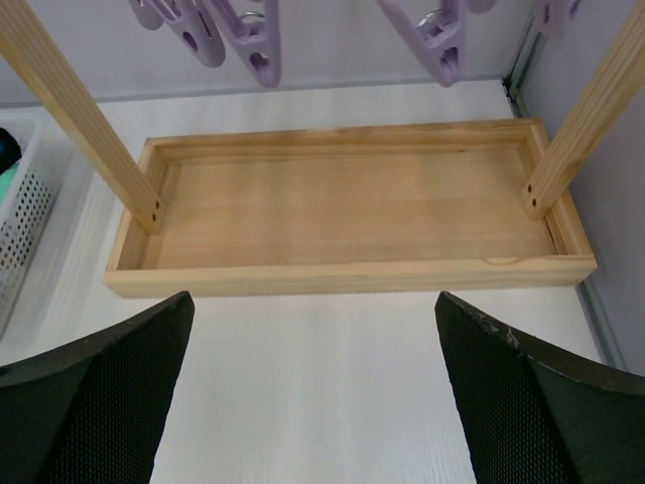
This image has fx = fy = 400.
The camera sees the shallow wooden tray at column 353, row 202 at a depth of 56 centimeters.
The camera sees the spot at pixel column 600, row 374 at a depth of 8 centimeters.
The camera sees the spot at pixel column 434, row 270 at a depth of 44 centimeters.
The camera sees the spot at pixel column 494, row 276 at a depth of 45 centimeters.
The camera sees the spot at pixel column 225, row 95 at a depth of 70 centimeters.
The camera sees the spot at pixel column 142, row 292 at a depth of 49 centimeters.
